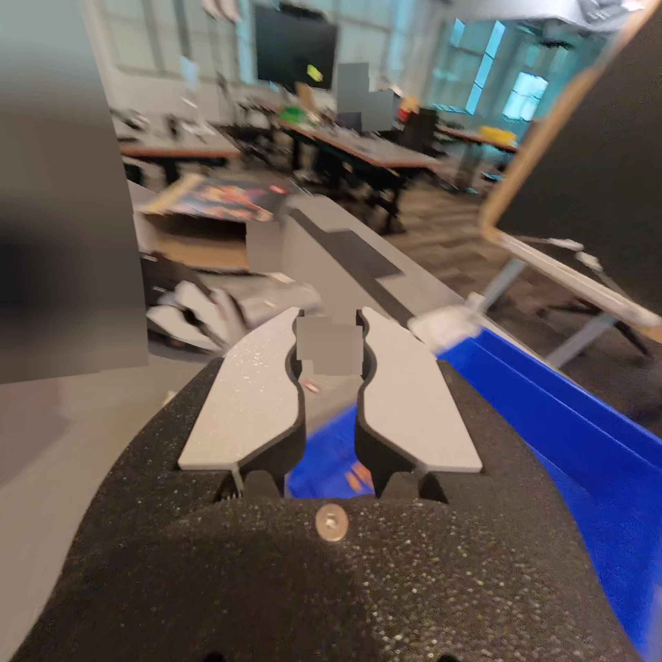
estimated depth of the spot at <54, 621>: 1.6 inches
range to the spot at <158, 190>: 95.2 inches
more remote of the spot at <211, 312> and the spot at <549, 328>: the spot at <549, 328>
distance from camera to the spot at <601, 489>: 11.7 inches
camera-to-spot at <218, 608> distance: 1.6 inches
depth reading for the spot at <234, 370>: 3.5 inches
